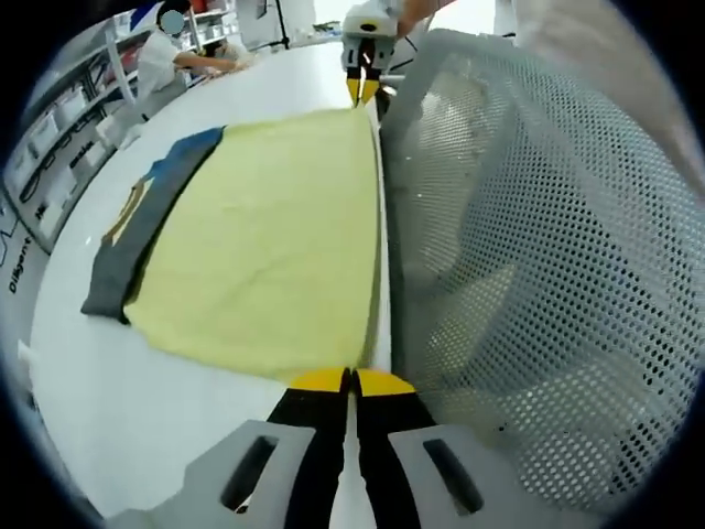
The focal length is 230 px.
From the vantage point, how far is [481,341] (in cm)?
9.7

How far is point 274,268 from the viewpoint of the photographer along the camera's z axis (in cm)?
17.5

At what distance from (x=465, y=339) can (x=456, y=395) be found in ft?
0.10

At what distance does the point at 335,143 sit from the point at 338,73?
429mm

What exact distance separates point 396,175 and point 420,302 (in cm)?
13.7

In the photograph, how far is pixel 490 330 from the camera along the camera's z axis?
0.09 meters

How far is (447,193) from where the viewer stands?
0.15 metres

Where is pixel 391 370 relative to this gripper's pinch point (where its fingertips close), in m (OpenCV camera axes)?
(0.026, 0.021, 0.020)

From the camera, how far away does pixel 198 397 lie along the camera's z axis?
0.399 feet

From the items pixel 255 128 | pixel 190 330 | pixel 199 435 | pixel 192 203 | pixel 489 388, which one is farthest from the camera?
pixel 255 128

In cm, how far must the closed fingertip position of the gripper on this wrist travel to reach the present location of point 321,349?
2.8

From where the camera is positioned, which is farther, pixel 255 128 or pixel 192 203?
pixel 255 128

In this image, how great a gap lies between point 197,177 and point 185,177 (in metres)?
0.03

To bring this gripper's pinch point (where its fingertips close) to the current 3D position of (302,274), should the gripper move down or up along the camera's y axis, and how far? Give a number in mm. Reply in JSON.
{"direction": "up", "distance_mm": 42}

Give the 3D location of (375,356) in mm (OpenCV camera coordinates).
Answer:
(12, 60, 144)

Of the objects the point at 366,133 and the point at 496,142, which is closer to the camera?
the point at 496,142

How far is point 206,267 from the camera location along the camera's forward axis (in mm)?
177

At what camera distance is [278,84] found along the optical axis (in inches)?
18.43

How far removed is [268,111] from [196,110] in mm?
401

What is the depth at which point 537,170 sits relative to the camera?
8.5 cm

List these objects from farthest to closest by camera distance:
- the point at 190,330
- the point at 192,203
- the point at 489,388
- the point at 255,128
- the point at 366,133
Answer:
the point at 255,128 > the point at 366,133 > the point at 192,203 > the point at 190,330 > the point at 489,388

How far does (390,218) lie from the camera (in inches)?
8.16

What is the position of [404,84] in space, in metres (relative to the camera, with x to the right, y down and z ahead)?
(0.064, -0.239, 0.240)

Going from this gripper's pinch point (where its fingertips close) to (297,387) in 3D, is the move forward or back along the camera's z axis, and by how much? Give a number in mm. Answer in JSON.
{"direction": "back", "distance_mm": 42}

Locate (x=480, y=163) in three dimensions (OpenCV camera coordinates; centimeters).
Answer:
(8.0, -6.5, 12.6)

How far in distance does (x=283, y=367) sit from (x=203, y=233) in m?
0.16
